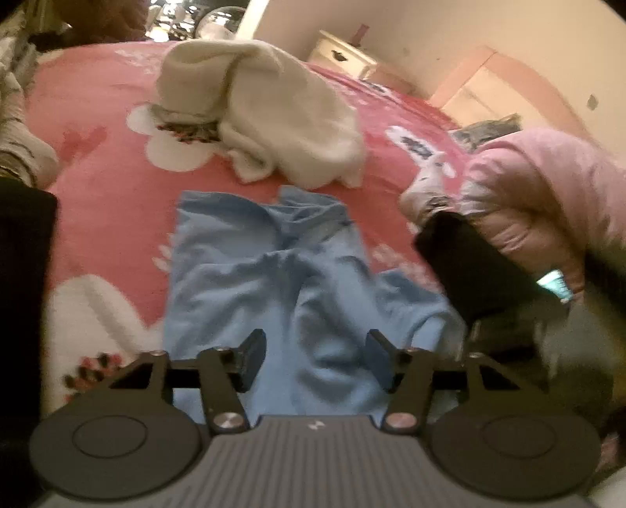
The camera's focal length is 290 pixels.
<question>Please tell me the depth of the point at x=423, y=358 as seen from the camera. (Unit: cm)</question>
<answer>9.3cm</answer>
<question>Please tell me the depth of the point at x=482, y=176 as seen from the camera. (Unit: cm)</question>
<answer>44.2cm</answer>
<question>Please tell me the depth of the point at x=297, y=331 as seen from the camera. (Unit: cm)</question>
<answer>23.5cm</answer>
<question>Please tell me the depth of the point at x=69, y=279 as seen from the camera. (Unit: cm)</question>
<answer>18.2cm</answer>
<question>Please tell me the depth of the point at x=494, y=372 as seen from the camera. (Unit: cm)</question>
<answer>7.8cm</answer>
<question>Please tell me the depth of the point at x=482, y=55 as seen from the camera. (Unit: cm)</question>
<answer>105.4cm</answer>
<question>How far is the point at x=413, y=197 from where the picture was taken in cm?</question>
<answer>49.0cm</answer>
